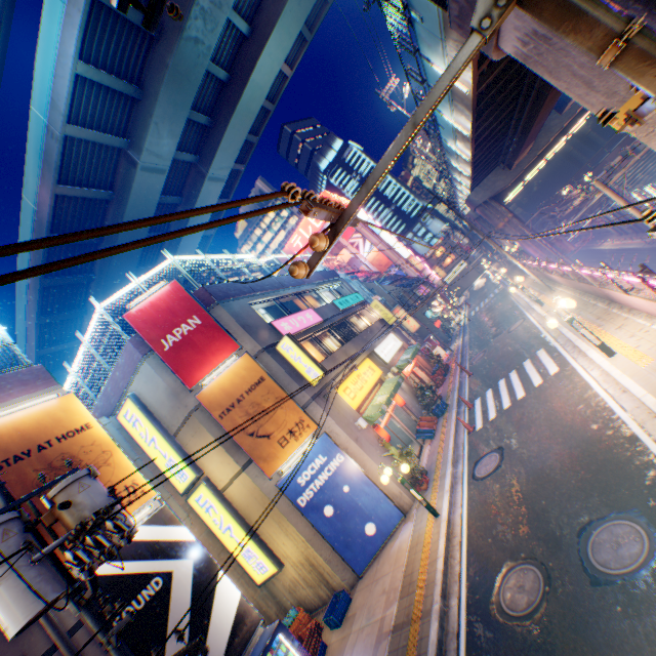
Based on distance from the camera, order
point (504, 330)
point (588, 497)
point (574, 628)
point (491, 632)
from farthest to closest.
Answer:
point (504, 330) → point (588, 497) → point (491, 632) → point (574, 628)

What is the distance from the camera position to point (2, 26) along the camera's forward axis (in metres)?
13.8

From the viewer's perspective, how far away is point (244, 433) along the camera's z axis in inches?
503

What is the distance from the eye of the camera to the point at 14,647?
21.5 feet

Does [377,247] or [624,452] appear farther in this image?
[377,247]

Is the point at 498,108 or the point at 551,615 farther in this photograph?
the point at 498,108

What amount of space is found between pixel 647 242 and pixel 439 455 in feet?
109

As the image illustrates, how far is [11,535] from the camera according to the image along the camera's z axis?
5.24 m

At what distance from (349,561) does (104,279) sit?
2502 cm

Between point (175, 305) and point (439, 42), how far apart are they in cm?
1364

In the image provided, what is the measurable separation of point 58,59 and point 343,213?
2199 cm

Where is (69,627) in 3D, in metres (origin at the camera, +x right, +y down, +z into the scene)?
(-5.65, 6.55, 7.16)

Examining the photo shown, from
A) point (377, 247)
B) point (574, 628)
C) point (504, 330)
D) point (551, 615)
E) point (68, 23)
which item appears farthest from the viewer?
point (377, 247)

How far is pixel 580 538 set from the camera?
6.49m

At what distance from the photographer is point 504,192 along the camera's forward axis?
32812mm

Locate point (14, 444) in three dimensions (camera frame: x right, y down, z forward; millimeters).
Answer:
(-8324, 3092, 8719)

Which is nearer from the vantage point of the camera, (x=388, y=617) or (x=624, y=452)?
(x=624, y=452)

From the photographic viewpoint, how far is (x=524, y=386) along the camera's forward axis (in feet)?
44.7

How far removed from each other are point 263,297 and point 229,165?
45.8 ft

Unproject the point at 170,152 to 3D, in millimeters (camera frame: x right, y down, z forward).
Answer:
(-9954, -11121, 20750)

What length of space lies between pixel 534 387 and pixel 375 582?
359 inches

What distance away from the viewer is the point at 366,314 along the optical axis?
28.0 metres

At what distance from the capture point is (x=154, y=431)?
13625mm
